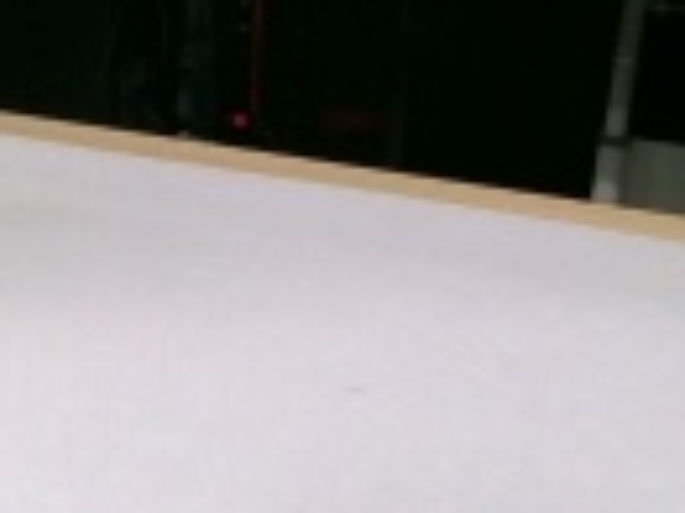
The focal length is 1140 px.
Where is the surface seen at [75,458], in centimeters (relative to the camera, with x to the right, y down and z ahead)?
(-6.2, 4.6, 26.2)

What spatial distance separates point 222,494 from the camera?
0.253 meters

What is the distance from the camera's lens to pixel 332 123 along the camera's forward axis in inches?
74.16

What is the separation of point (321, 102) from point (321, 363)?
62.53 inches

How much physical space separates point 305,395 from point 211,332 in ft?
0.143

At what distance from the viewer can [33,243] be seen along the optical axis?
37.8cm

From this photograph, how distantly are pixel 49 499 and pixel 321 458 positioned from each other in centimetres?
6.4

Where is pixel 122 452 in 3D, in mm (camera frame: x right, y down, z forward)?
(-52, 46, 266)

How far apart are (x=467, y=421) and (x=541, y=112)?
164.8cm

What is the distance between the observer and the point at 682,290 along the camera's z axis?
1.227 feet

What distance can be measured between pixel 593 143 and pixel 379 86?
36.7cm

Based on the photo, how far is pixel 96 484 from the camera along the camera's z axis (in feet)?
0.832

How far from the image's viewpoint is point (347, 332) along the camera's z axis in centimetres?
33.2

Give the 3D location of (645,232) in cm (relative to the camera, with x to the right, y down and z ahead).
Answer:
(10.9, -0.9, 42.3)

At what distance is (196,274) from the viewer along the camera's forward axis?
1.197ft

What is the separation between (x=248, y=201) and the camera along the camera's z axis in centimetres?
43.0

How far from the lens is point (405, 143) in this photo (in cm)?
185.7
